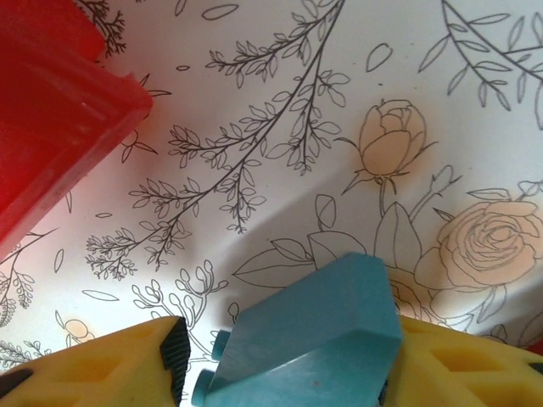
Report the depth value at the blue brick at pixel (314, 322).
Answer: The photo places the blue brick at pixel (314, 322) at a depth of 3.0 in.
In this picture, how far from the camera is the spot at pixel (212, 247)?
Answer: By my estimate, the spot at pixel (212, 247) is 4.0 in from the camera.
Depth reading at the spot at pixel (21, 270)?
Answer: The spot at pixel (21, 270) is at a depth of 4.7 in.
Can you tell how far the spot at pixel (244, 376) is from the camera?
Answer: In this image, the depth of the spot at pixel (244, 376) is roughly 3.1 in.
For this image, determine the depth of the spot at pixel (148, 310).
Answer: Along the camera's viewing axis, the spot at pixel (148, 310) is 4.6 in out.
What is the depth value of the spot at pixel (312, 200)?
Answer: Measured from the camera, the spot at pixel (312, 200) is 3.6 in away.
